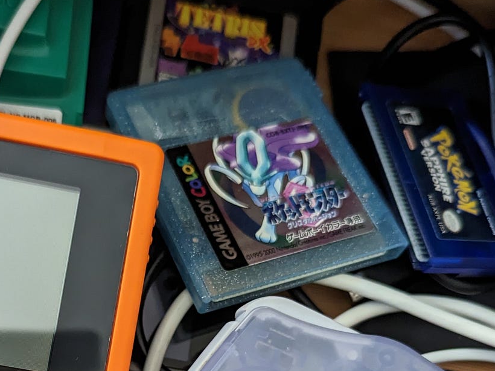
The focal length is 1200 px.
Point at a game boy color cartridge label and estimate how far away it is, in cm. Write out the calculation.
Position in the image: (268, 192)
Opposite edges: (174, 171), (366, 211)
Apparent size = √((366 - 174)² + (211 - 171)²) = 196 px
Actual size ≈ 5.0 cm
Distance from the camera = focal length × actual size / apparent size = 1200 × 5.0 / 196 = 30.6 cm
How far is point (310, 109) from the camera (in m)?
0.315
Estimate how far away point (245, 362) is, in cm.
28.5
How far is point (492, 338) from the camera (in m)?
0.306
